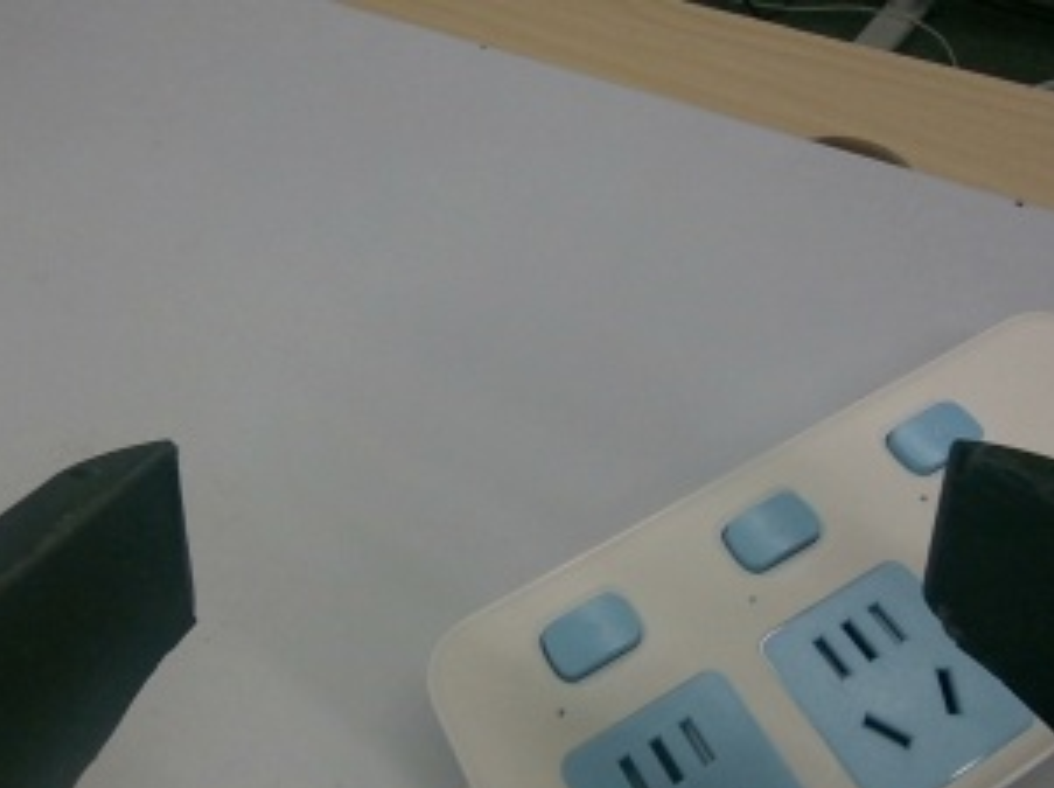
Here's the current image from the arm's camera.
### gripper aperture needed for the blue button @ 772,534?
~0.011 metres.

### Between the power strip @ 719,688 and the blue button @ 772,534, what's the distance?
~0.032 metres.

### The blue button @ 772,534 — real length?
~0.018 metres.

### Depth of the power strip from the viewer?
~0.137 metres.

